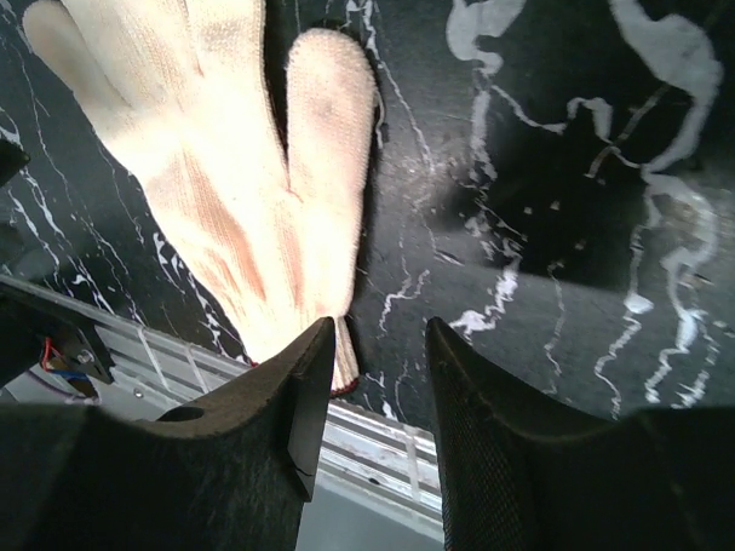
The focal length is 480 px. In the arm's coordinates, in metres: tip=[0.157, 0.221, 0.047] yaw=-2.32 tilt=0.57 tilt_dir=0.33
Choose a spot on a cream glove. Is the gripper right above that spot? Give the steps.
Cream glove: at (158, 51)
Where the gripper would land: (430, 270)
Error right in the image ≈ -0.108 m
Error up in the image ≈ 0.068 m
Image right, in the arm's axes = (cos(yaw), sin(yaw)) = (cos(-2.32), sin(-2.32)) = (-0.681, -0.732)
Image up, in the arm's axes = (-sin(yaw), cos(yaw)) = (0.732, -0.681)
Move = error right · image right + error up · image up = -0.108 · (-0.681, -0.732) + 0.068 · (0.732, -0.681) = (0.123, 0.033) m
Goal = tip + move = (0.157, 0.221) + (0.123, 0.033) = (0.280, 0.254) m
Distance to move = √(0.123² + 0.033²) = 0.127 m
Lined up (within 0.02 m)? 0.127 ≥ 0.02, so no
